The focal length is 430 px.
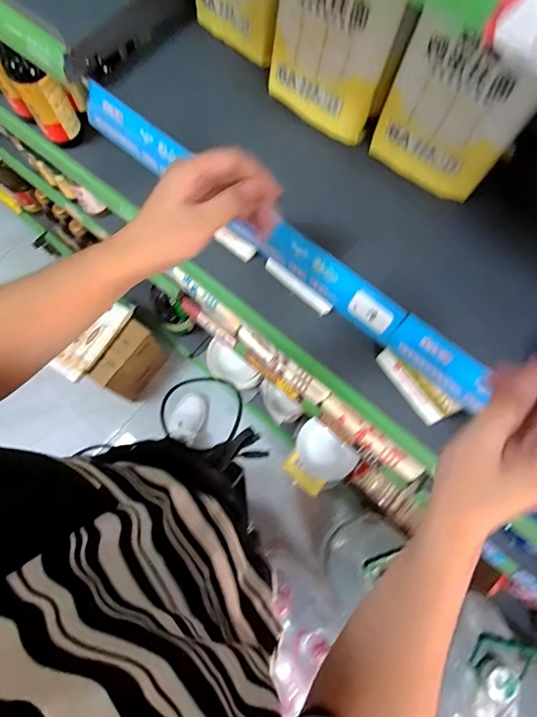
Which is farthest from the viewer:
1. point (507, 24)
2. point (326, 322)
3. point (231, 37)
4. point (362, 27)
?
point (326, 322)

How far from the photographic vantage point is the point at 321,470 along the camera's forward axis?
1.18 metres

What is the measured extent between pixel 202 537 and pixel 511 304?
1.433 feet

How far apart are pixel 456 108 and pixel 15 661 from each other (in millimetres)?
488

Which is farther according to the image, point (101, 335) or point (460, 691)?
point (101, 335)

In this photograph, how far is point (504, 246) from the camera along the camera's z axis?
500mm

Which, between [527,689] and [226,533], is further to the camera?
[527,689]

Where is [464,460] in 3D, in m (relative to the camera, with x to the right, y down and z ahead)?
(0.128, 0.066, 0.278)

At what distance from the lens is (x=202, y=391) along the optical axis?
1398mm

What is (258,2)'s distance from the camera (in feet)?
1.47

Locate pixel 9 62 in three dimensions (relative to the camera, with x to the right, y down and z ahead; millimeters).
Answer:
(-379, -433, 623)

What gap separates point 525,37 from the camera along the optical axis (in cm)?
15.9

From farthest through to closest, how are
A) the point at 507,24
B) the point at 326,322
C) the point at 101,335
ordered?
the point at 101,335 → the point at 326,322 → the point at 507,24

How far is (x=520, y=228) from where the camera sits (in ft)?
1.60

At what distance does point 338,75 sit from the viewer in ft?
1.38

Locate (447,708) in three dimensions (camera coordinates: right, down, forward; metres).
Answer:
(0.376, 0.735, 0.893)

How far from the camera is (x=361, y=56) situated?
400mm

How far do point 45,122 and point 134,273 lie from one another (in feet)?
1.92

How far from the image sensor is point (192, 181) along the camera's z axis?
0.32 meters

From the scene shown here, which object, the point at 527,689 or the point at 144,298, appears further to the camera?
the point at 144,298

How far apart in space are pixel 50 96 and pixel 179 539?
0.71m

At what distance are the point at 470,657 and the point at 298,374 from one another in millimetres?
673

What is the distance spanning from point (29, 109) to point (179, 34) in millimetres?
343
